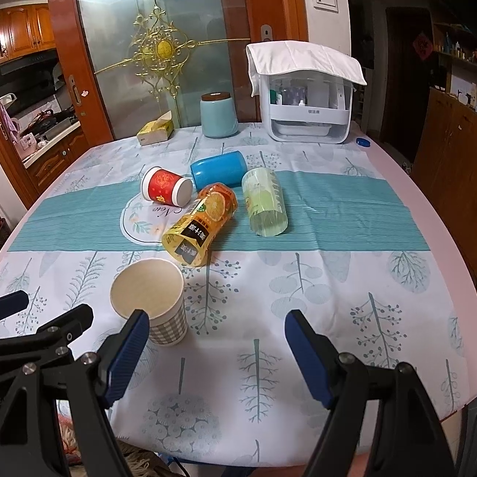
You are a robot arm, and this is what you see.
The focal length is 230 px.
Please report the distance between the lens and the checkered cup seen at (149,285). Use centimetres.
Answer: 22 cm
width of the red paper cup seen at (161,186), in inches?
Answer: 2 in
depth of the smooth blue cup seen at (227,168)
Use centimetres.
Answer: 40 cm
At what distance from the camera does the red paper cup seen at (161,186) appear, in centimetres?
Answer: 38 cm
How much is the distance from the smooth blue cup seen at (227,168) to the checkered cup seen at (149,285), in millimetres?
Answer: 278 mm
